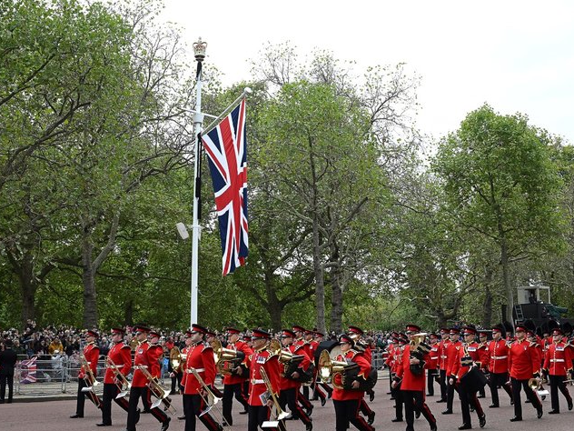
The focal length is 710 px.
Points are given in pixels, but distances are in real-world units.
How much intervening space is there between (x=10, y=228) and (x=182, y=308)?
1530 centimetres

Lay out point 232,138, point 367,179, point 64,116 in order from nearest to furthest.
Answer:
point 232,138, point 64,116, point 367,179

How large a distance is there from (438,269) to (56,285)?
22.3 m

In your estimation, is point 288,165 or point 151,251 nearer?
point 288,165

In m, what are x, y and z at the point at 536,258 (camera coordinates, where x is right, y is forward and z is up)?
(14.31, 40.86, -2.49)

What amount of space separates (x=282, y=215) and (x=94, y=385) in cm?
2161

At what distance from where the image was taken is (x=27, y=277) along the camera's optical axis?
35.0m

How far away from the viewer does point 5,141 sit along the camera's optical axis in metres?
23.4

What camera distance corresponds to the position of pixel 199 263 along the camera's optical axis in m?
36.3

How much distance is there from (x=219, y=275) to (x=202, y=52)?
61.4 ft

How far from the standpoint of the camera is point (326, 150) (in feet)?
103

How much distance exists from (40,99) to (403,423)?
16.0 m

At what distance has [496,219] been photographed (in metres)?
38.9

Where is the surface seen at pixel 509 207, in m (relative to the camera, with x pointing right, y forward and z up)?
(12.00, 38.54, 0.41)

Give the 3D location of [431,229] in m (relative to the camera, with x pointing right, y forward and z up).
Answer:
(7.85, 38.55, -0.77)

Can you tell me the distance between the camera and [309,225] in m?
37.2

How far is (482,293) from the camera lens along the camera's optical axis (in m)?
46.7

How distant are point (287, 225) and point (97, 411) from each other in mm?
21022

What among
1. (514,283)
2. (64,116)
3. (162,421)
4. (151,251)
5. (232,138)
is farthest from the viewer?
(514,283)

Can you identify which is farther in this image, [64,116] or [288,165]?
[288,165]

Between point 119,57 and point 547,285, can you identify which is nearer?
point 119,57

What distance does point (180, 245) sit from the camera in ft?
121

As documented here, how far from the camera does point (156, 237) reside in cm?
3562
